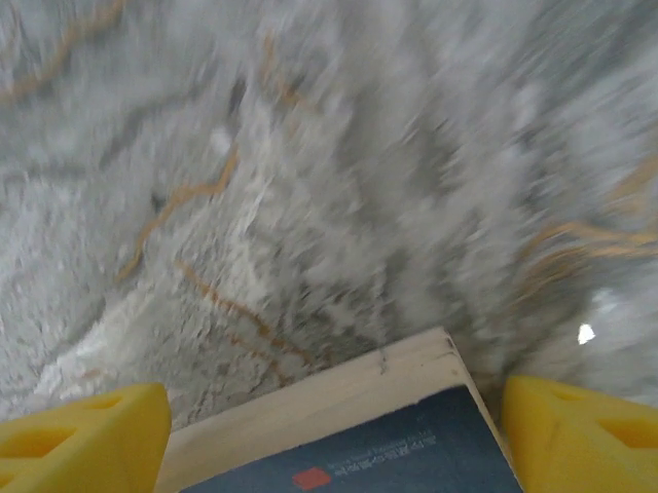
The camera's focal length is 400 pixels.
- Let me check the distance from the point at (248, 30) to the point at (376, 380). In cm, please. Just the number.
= 7.7
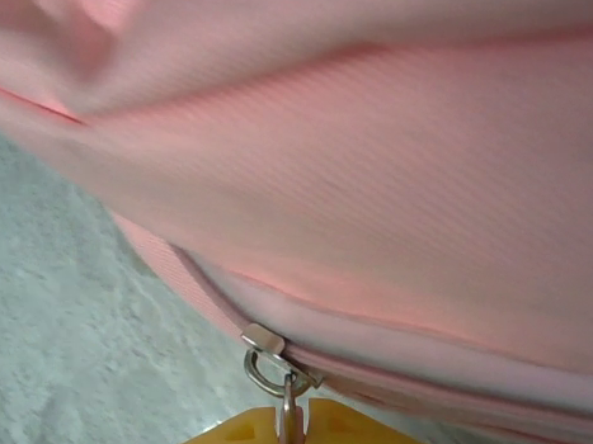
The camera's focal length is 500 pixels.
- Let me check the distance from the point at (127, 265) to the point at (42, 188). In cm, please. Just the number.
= 5.8
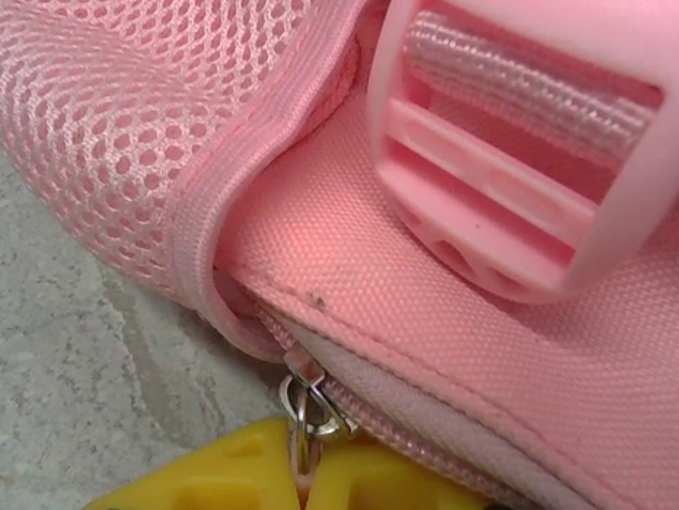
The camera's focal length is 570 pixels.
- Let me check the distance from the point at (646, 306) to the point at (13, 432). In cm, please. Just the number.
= 10.9
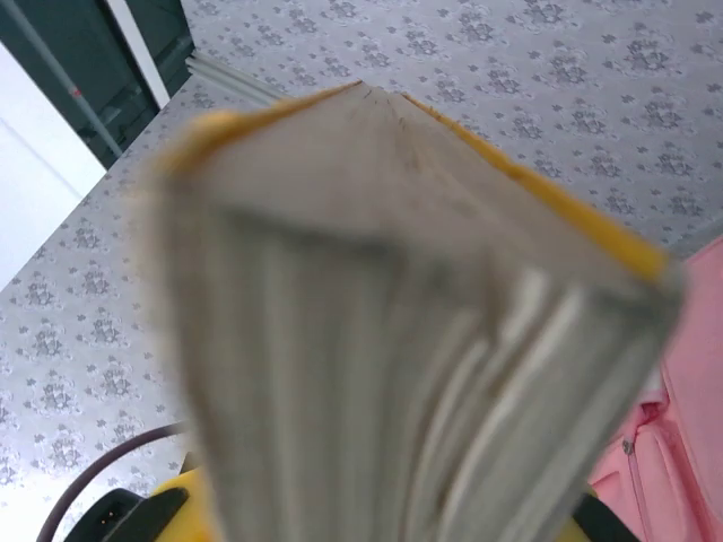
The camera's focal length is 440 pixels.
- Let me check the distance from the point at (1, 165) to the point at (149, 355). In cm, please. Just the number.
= 159.5
